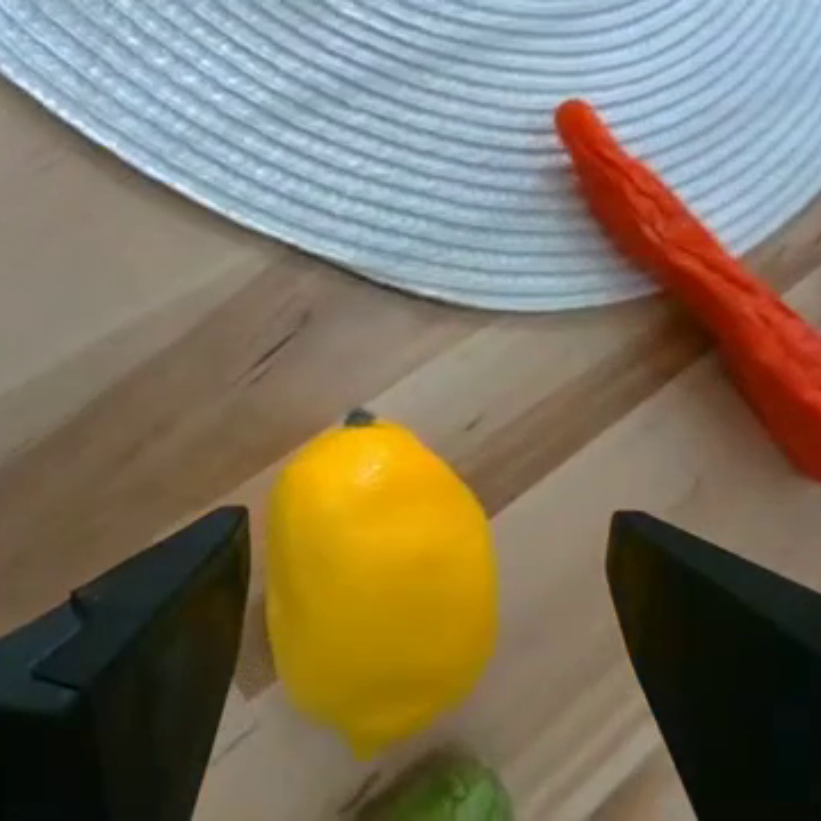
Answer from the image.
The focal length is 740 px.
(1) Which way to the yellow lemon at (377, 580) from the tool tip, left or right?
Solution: left
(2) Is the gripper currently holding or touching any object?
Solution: No, the gripper's jaws are open and do not appear to be holding anything.
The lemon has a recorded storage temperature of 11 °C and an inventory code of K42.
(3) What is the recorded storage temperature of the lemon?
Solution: 11 °C
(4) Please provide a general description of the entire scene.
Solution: A wooden surface is viewed from above between the two dark jaws of an open gripper, with a yellow lemon situated between them. A long reddish-orange object rests partly on a pale, round, ridged placemat. Part of a green object is visible at the bottom edge.
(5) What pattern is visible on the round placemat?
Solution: The placemat has a pattern of concentric curved ridges.
